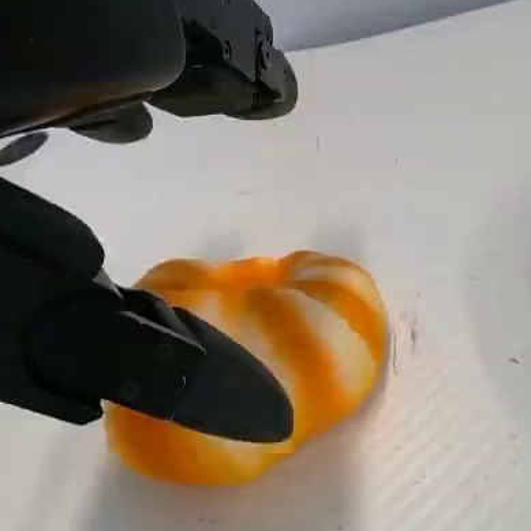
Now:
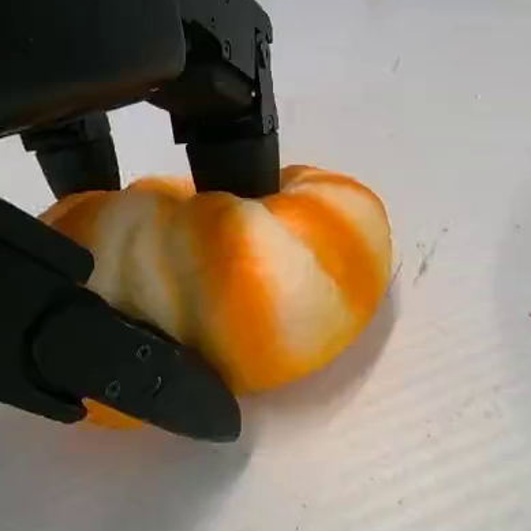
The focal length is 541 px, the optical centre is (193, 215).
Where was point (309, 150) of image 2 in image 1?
[278, 240]
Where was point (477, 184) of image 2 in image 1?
[430, 243]
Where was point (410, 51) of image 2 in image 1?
[332, 119]
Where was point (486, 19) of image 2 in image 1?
[386, 75]
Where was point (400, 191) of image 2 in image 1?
[370, 264]
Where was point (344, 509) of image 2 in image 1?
out of view
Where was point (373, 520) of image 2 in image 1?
out of view
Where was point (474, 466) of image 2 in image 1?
[513, 512]
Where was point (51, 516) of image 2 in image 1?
out of view
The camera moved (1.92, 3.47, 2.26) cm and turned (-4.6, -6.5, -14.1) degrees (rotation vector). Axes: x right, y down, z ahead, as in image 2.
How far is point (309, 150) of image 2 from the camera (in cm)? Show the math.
In image 1: (278, 240)
Lens distortion: small
With the camera's turn undone = (278, 240) rotated by (4.6, 6.5, 14.1) degrees = (338, 225)
Shift in y = 225 - 150 = 75 px
Pixels from centre = 225 - 215 = 10 px
Depth = (focal length × move down - pixels from centre × move ahead) / shift = (541 × 3.47 - 10 × 2.26) / 75 = (1877.27 - 22.6) / 75 = 1854.67 / 75 = 24.7 cm
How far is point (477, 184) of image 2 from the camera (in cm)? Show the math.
In image 1: (430, 243)
Lens distortion: small
With the camera's turn undone = (430, 243) rotated by (4.6, 6.5, 14.1) degrees = (496, 268)
Shift in y = 268 - 184 = 84 px
Pixels from centre = 268 - 215 = 53 px
Depth = (focal length × move down - pixels from centre × move ahead) / shift = (541 × 3.47 - 53 × 2.26) / 84 = (1877.27 - 119.78) / 84 = 1757.49 / 84 = 20.9 cm
